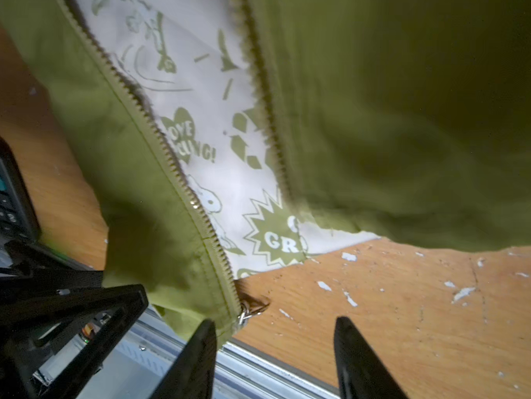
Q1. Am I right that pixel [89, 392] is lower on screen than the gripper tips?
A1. yes

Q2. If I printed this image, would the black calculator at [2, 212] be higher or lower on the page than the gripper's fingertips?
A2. higher

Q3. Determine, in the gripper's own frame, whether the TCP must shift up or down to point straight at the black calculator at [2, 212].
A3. down

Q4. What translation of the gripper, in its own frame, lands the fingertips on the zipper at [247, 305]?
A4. 16 mm left, then 78 mm down, then 75 mm forward

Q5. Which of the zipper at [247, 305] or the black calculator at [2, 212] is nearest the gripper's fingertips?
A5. the zipper

